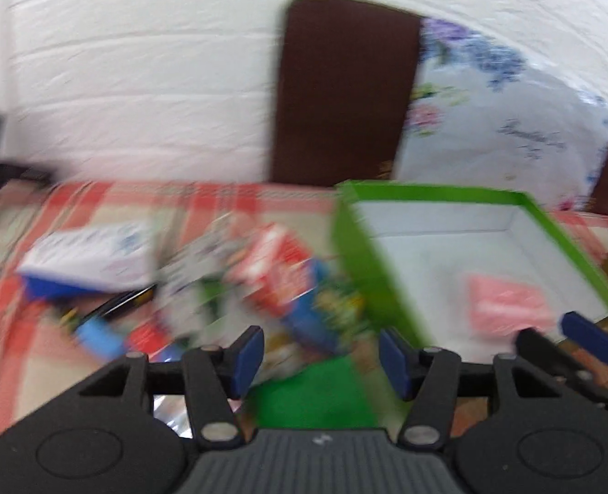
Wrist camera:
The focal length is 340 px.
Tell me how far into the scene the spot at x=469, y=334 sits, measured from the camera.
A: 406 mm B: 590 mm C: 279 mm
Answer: C
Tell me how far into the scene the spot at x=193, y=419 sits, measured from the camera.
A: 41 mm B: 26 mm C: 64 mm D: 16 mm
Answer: C
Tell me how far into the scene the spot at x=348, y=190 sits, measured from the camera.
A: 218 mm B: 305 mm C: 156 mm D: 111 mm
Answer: B
